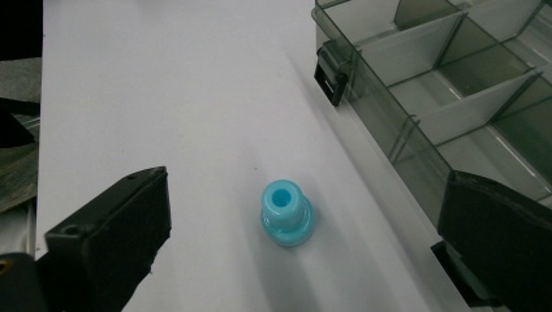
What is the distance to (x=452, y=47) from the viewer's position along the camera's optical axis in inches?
6.41

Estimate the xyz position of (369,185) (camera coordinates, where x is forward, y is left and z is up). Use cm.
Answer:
(15.3, -5.1, -1.6)

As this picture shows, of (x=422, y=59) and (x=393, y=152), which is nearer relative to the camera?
(x=393, y=152)

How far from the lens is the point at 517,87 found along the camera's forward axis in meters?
0.131

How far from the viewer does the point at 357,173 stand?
157 millimetres

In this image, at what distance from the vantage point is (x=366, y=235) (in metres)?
0.140

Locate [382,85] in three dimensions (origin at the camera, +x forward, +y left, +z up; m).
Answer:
(0.130, -0.049, 0.033)

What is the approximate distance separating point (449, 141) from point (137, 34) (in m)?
0.252

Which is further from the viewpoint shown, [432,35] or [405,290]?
[432,35]

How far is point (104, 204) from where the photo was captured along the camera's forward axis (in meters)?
0.065

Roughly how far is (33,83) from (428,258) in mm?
1585

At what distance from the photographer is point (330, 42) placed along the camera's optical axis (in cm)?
15.7

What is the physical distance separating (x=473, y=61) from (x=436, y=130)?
0.168 ft

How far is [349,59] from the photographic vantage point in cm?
14.8

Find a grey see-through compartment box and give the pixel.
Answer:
(469, 83)

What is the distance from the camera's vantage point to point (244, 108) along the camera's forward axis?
0.619 ft

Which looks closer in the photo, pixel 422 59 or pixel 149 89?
pixel 422 59

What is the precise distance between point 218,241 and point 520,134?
16.6 cm
